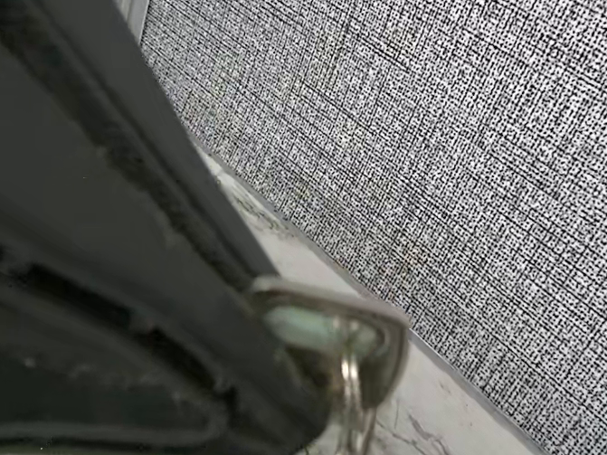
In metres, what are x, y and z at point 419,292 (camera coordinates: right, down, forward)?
(0.107, 0.053, 0.563)

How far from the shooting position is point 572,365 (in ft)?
1.603

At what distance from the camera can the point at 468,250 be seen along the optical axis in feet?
1.721

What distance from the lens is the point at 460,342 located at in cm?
54.5

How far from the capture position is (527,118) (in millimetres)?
466

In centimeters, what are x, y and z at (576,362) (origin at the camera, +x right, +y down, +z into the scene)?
(21.8, 9.8, 48.6)

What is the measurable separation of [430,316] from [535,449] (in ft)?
0.427

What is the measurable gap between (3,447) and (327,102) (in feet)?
1.739

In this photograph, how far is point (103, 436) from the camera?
0.262 feet

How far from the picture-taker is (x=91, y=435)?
8.0 centimetres

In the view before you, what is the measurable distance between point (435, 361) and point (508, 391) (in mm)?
65

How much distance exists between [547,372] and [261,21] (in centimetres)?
41.0

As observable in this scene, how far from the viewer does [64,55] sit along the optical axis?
0.063 meters

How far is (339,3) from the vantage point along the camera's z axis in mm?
549

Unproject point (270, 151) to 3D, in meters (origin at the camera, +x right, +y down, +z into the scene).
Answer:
(-0.035, -0.079, 0.648)

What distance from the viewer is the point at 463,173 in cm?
51.2

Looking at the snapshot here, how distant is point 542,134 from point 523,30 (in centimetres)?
7.7

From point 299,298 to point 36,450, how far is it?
0.122 feet
